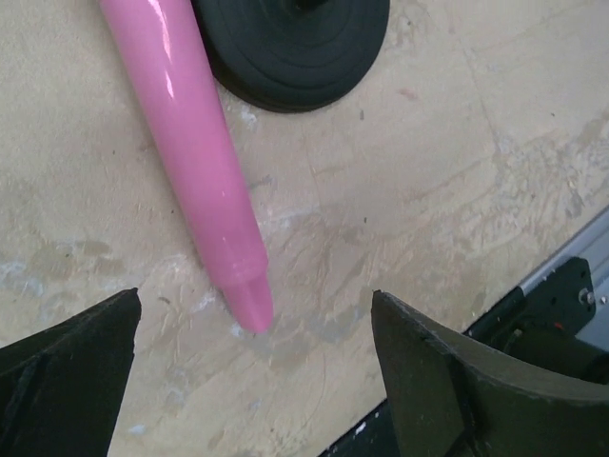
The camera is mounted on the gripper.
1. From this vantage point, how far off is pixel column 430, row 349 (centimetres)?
9.6
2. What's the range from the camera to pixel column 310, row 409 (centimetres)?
27.3
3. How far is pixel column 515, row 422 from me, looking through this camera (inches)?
2.5
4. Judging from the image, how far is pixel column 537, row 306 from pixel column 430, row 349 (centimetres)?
30.2
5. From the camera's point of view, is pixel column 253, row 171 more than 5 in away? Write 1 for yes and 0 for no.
1
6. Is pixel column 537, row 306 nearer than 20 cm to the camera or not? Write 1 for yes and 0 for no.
0
